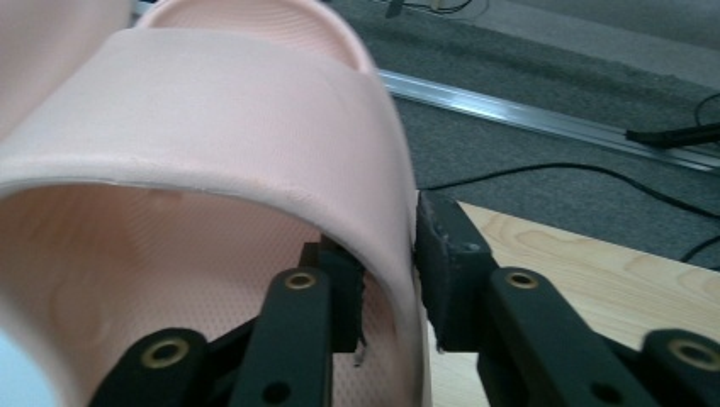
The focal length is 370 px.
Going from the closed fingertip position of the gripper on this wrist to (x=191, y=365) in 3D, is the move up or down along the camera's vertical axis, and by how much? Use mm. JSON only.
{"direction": "down", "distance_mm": 17}

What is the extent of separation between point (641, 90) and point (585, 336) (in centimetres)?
151.0

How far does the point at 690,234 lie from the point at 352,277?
4.245ft

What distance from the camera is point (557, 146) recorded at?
111.5cm

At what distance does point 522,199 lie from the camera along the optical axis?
103.9 centimetres

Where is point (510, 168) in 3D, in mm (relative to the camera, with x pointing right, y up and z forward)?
(444, 101, 1083)

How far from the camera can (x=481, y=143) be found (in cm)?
112.0

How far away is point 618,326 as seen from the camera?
29.2 centimetres

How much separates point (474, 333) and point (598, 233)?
3.657ft

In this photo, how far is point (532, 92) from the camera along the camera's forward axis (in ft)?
3.941

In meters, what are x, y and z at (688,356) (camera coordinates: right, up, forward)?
(0.049, -0.023, 0.055)

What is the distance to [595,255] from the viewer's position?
31.6 cm

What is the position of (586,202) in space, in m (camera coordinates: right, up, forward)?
(0.642, 0.001, 1.037)

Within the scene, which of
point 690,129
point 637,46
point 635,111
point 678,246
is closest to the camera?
point 678,246

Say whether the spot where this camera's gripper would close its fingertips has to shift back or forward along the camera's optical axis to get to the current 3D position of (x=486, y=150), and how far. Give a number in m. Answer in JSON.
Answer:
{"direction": "forward", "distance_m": 0.999}

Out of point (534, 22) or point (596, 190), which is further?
point (534, 22)

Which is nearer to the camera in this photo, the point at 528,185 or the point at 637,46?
the point at 528,185

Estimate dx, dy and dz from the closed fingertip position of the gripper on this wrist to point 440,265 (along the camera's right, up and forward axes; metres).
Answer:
(0.009, -0.007, -0.033)

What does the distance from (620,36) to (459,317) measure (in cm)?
163.7

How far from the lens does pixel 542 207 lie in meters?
1.029

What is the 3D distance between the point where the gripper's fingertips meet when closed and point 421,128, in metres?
1.075

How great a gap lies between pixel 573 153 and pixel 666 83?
18.44 inches

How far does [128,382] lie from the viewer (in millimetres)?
51

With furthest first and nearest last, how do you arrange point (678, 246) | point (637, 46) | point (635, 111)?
point (637, 46), point (635, 111), point (678, 246)

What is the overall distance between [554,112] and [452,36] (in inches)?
17.30

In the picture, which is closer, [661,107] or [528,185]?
[528,185]

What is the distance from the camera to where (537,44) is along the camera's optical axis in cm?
128.6
